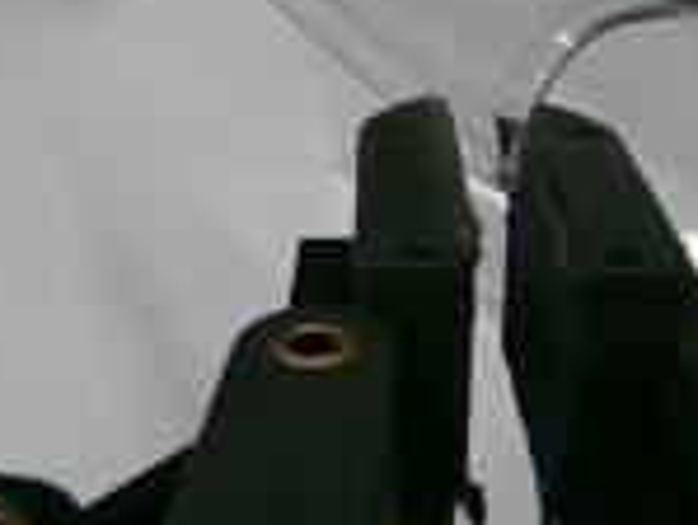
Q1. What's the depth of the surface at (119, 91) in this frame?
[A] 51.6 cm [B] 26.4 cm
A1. [B] 26.4 cm

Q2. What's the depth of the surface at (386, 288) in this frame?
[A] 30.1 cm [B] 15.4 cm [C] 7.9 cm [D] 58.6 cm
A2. [C] 7.9 cm

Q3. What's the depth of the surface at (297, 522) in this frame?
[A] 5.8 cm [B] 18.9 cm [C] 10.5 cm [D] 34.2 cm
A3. [A] 5.8 cm

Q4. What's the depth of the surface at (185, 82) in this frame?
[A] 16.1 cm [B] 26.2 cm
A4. [B] 26.2 cm

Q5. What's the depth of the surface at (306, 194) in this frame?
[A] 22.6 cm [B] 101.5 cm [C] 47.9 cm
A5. [A] 22.6 cm

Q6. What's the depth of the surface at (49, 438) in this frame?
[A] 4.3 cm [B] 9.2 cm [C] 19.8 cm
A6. [C] 19.8 cm

